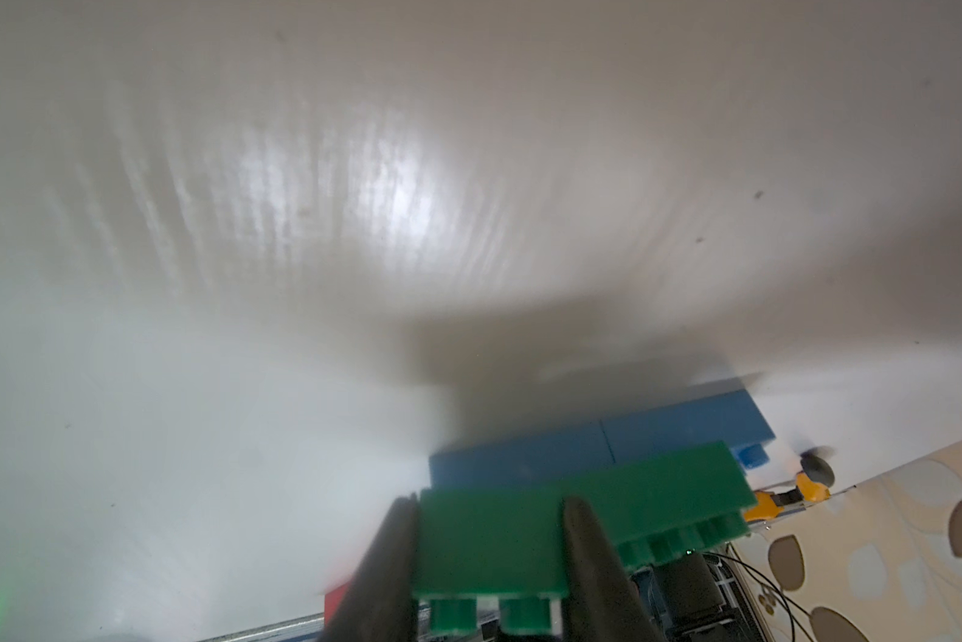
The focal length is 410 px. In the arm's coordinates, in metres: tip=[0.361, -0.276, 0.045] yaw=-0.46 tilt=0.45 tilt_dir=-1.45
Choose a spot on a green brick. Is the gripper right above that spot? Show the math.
Green brick: at (489, 541)
Going straight down, the gripper lands at: (465, 401)
Error right in the picture ~ -0.002 m
Error up in the picture ~ 0.013 m (as if seen from straight overhead; perspective puts the point's pixel below the landing spot)
Picture right, in the arm's axes = (cos(yaw), sin(yaw)) = (cos(-0.46), sin(-0.46)) = (0.896, -0.444)
Picture up, in the arm's axes = (-sin(yaw), cos(yaw)) = (0.444, 0.896)
Move = error right * picture right + error up * picture up = -0.002 * (0.896, -0.444) + 0.013 * (0.444, 0.896) = (0.004, 0.013) m
Target = tip + move = (0.361, -0.276) + (0.004, 0.013) = (0.365, -0.263) m
Distance to move = sqrt(0.004**2 + 0.013**2) = 0.014 m
Lined up (within 0.02 m)? 0.014 < 0.02, so yes
